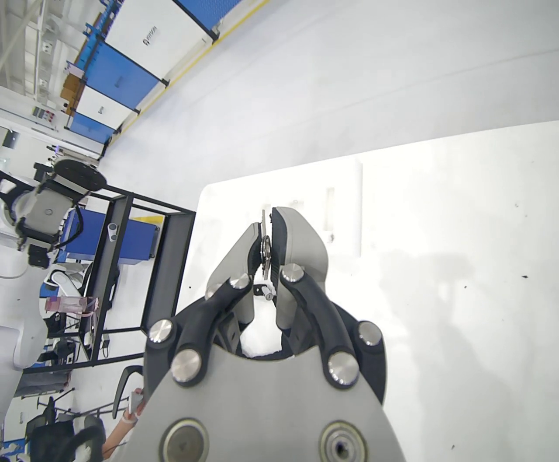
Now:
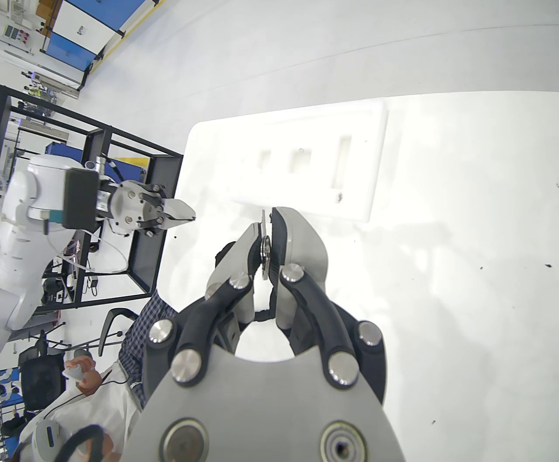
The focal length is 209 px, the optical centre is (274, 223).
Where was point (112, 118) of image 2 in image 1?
[129, 183]
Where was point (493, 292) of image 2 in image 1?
[479, 307]
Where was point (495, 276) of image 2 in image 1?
[478, 292]
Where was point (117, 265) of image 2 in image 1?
[130, 321]
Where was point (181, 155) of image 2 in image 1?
[193, 212]
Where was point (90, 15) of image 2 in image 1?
[109, 97]
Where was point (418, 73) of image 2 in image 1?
[394, 121]
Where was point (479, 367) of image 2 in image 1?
[483, 383]
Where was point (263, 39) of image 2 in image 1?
[259, 109]
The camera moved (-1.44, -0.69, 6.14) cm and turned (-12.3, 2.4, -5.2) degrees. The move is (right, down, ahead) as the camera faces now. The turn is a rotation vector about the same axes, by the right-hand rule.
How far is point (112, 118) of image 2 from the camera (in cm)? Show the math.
Same point in image 1: (129, 183)
Lens distortion: too large to triangulate
Estimated depth ~ 278.7 cm
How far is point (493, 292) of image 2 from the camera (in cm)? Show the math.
Same point in image 1: (479, 307)
Lens distortion: too large to triangulate
Estimated depth ~ 25.6 cm
